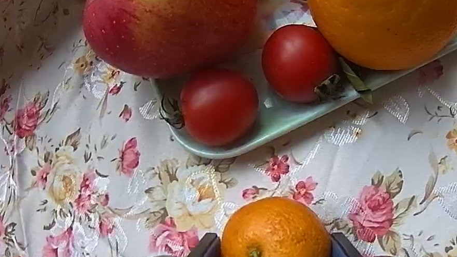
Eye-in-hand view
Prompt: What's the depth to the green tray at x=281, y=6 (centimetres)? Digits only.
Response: 19.4

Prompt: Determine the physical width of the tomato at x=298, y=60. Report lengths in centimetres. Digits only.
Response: 3.0

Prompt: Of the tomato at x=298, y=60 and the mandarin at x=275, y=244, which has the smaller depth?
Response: mandarin

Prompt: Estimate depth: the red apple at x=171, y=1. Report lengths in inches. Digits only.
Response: 5.1

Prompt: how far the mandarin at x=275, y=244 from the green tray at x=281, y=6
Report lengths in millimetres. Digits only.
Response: 127

